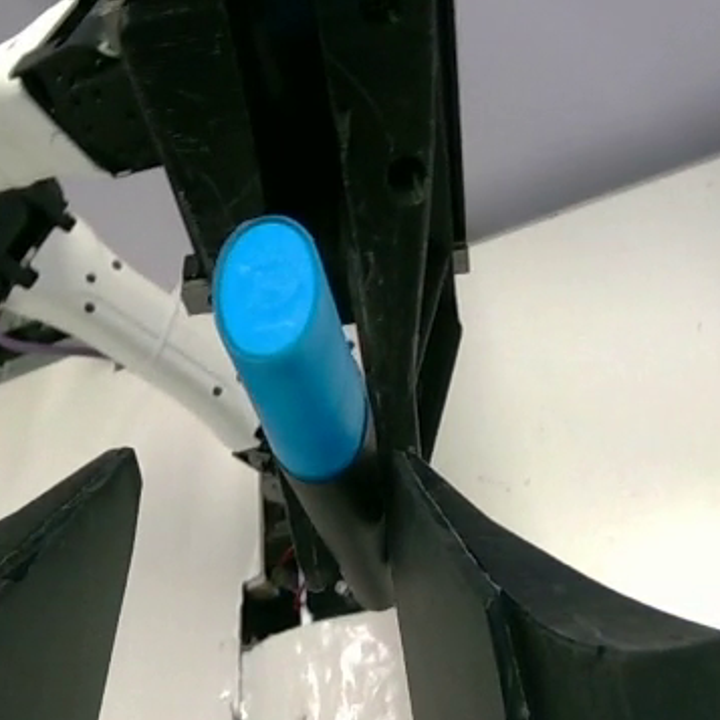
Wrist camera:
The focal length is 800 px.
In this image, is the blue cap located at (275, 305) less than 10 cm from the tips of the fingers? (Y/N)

Y

